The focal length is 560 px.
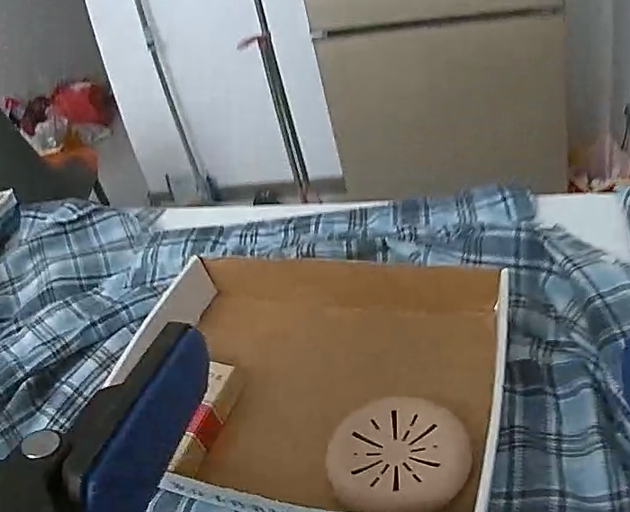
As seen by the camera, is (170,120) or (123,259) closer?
(123,259)

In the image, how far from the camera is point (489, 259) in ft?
1.347

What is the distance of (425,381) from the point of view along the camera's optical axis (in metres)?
0.346

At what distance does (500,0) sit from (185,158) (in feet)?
4.427

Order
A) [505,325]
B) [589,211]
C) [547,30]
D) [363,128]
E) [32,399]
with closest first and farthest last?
[505,325], [32,399], [589,211], [547,30], [363,128]

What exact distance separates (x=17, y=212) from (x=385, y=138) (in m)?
0.808

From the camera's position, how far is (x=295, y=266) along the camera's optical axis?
0.412 metres

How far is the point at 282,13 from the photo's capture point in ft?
5.128

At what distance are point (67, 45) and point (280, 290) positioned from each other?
11.070 ft

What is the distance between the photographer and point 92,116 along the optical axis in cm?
285.5

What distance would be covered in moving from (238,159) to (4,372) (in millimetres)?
1612

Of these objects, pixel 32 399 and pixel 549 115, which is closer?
pixel 32 399

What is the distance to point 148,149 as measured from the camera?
2.004 m

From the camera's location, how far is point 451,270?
0.366m

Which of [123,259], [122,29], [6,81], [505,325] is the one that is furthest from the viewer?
[6,81]

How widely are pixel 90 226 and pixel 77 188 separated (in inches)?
37.64

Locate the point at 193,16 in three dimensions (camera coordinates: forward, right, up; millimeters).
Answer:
(1632, -412, 747)

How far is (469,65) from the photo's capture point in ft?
3.435

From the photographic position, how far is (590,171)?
1.387 m

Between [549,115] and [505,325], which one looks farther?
[549,115]

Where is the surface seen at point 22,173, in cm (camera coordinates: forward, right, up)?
(112.2, -66.9, 16.0)

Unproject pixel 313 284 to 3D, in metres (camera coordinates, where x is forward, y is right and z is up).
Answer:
(0.415, -0.001, -0.022)

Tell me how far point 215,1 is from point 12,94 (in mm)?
1900
